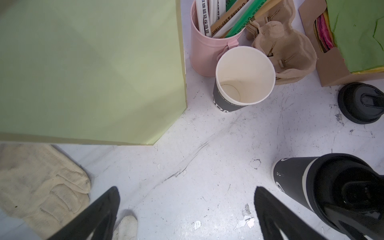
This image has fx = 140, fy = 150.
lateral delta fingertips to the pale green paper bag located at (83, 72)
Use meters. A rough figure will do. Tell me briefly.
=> Should be 0.05 meters to the left.
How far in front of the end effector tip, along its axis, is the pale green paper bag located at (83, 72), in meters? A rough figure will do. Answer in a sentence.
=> The pale green paper bag located at (83, 72) is 0.01 meters ahead.
